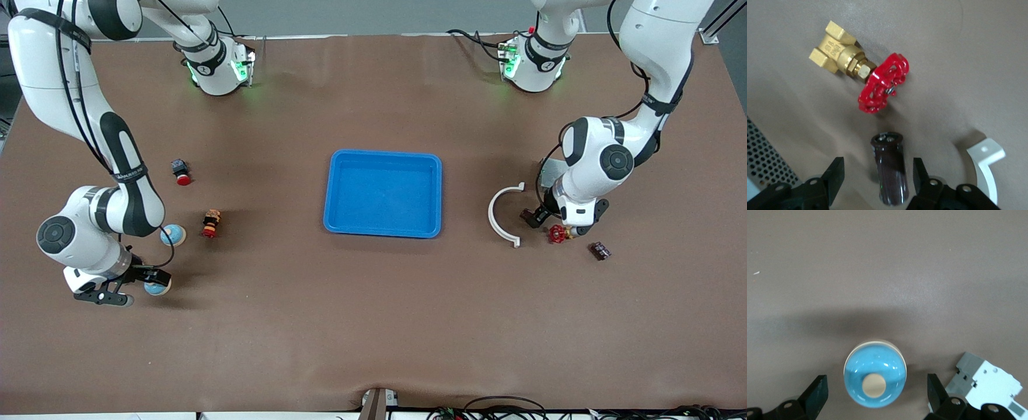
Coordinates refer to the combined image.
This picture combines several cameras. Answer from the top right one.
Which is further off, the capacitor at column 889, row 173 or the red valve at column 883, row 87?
The capacitor.
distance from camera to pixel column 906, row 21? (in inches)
5.8 in.
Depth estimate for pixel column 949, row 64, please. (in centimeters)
15.4 cm.
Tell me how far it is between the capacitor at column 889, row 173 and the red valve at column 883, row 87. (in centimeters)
7.3 cm.
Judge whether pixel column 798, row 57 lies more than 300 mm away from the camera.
No.
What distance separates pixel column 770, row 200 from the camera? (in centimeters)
9.3 cm.
